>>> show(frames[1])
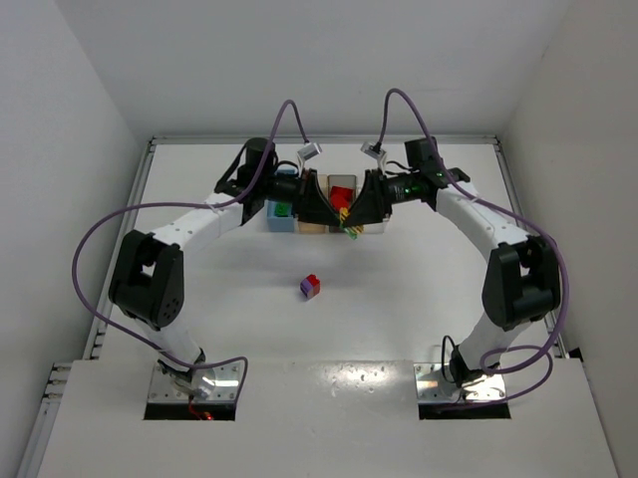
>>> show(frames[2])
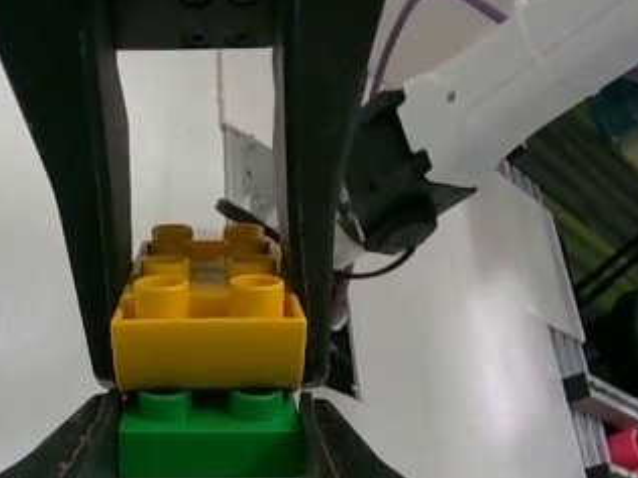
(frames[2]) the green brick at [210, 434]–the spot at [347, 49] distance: 2.7 in
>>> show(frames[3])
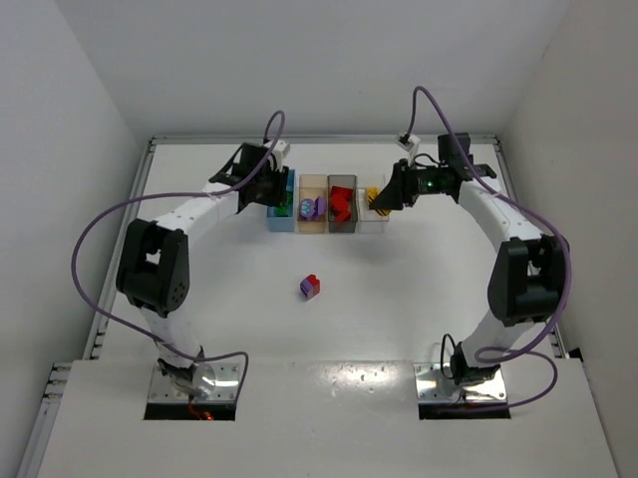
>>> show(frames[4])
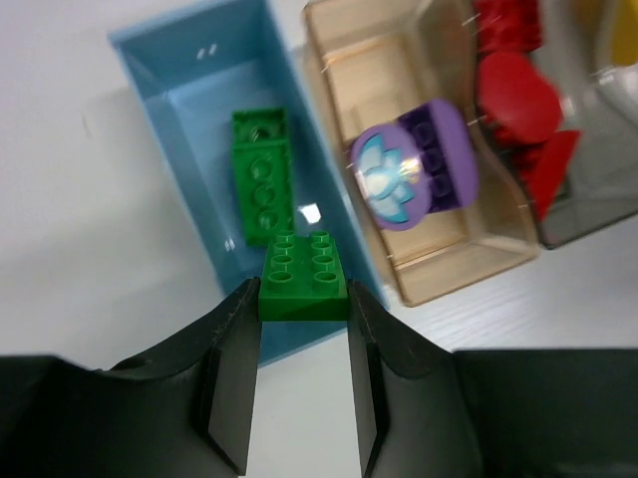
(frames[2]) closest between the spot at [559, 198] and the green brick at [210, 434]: the green brick at [210, 434]
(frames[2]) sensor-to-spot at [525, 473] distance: 29.7 in
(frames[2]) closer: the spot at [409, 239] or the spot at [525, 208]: the spot at [409, 239]
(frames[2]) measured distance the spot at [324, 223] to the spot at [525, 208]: 38.3 in
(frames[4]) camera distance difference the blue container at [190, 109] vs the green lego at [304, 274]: 3.7 in
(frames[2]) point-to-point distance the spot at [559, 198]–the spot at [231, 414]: 151.9 in
